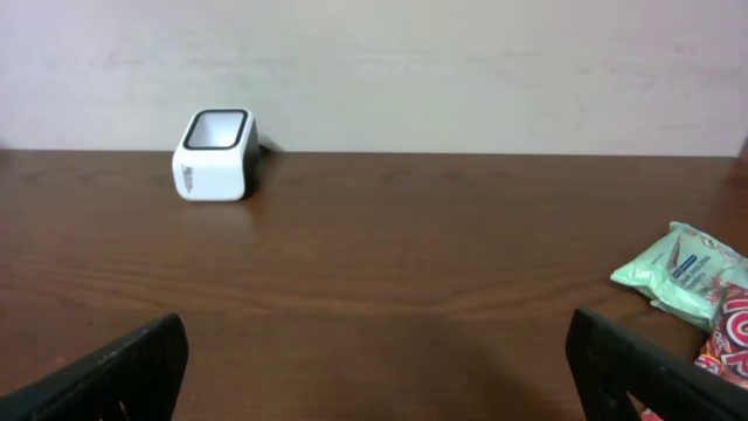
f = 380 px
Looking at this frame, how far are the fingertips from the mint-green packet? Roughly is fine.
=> 362 millimetres
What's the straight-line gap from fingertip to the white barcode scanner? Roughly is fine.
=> 420 millimetres
